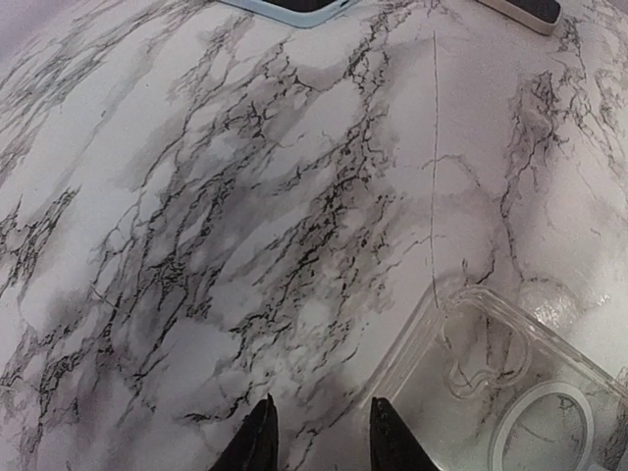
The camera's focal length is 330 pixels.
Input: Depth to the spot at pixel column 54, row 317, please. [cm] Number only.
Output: 12.4
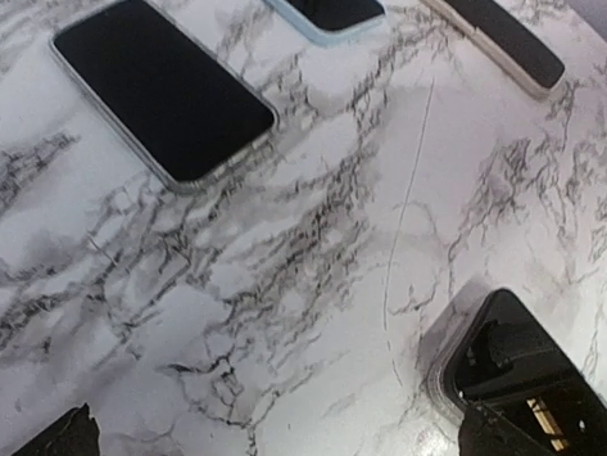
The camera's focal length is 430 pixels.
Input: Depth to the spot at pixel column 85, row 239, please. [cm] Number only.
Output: 19.3
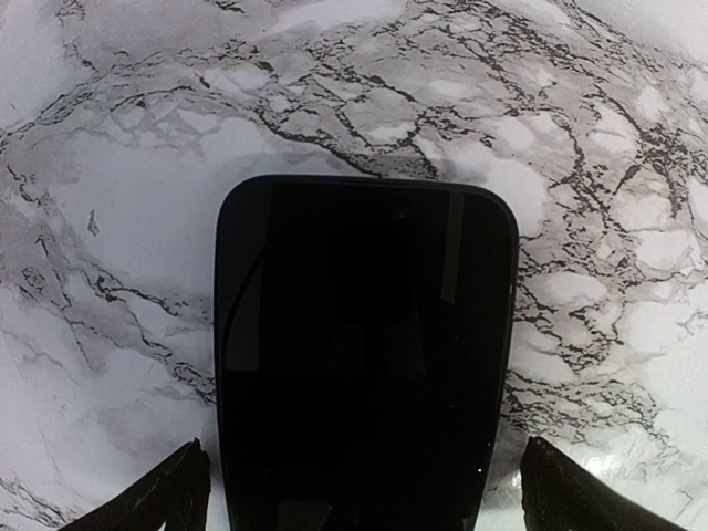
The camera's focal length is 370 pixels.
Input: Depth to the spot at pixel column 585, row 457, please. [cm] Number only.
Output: 9.5
